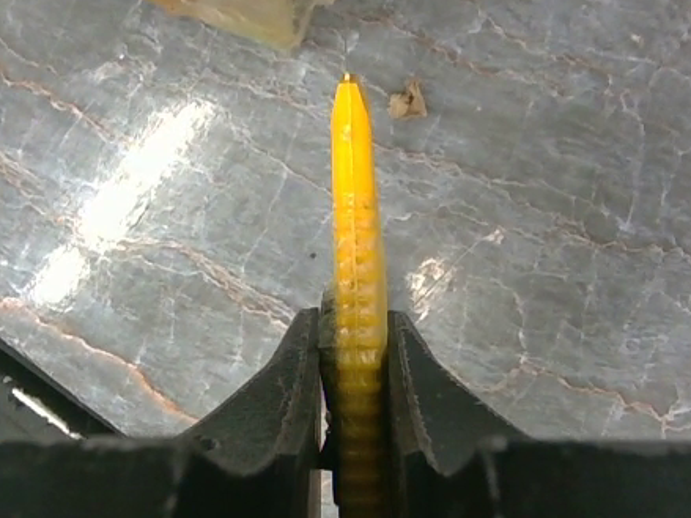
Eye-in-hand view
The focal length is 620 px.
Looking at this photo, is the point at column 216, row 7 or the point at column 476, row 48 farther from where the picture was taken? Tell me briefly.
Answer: The point at column 476, row 48.
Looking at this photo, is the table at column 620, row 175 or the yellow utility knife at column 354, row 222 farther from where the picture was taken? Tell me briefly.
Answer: The table.
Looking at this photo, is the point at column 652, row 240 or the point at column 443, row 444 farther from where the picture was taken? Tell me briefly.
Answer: The point at column 652, row 240.
